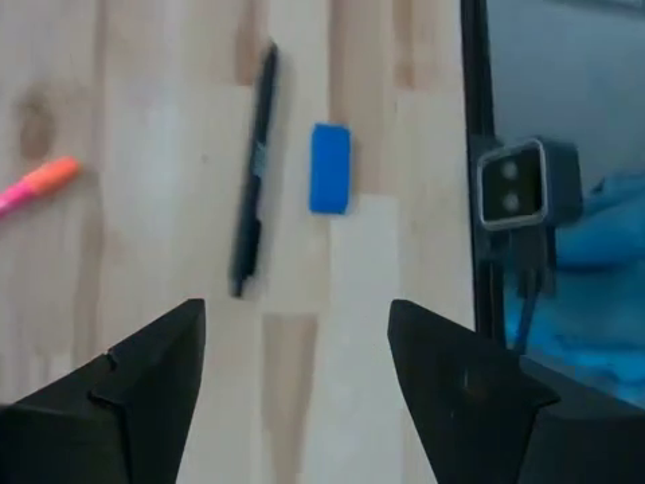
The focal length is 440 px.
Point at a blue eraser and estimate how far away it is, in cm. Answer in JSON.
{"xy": [331, 136], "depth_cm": 25.2}
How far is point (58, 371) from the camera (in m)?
0.209
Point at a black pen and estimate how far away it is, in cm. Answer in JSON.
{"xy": [246, 241], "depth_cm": 23.3}
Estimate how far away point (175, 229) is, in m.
0.230
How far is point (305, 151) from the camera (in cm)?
25.4
